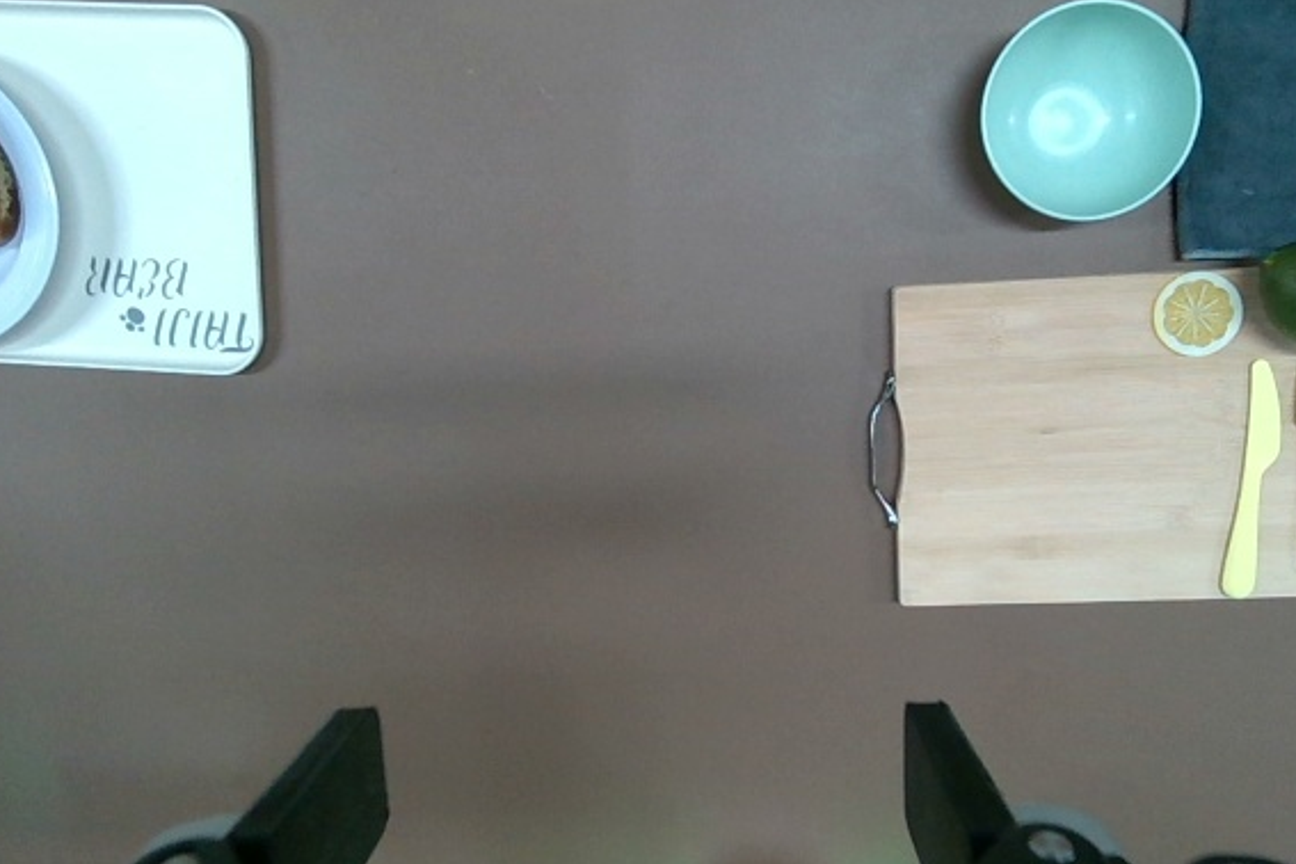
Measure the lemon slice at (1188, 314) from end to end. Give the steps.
Real span: about 5.9 cm
Edge pixels: (1153, 314), (1242, 314)
Span in the image = 1242 - 1153 = 89 px
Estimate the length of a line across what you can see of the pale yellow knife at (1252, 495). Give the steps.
Real span: about 16.4 cm
Edge pixels: (1238, 598), (1270, 371)
Span in the image = sqrt((1270 - 1238)^2 + (598 - 371)^2) = 229 px
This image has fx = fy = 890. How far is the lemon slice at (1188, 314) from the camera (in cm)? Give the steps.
Distance from the camera = focal length * real span / span in the image = 890 * 5.9 / 89 = 59.0 cm
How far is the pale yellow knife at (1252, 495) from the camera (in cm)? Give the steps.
Distance from the camera = focal length * real span / span in the image = 890 * 16.4 / 229 = 63.7 cm
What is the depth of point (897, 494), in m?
0.647
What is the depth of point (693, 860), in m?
0.718
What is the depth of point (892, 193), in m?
0.615
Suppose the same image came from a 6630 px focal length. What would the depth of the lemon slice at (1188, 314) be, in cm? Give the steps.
Distance from the camera = focal length * real span / span in the image = 6630 * 5.9 / 89 = 439.5 cm
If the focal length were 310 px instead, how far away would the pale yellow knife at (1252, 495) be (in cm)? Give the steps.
Distance from the camera = focal length * real span / span in the image = 310 * 16.4 / 229 = 22.2 cm
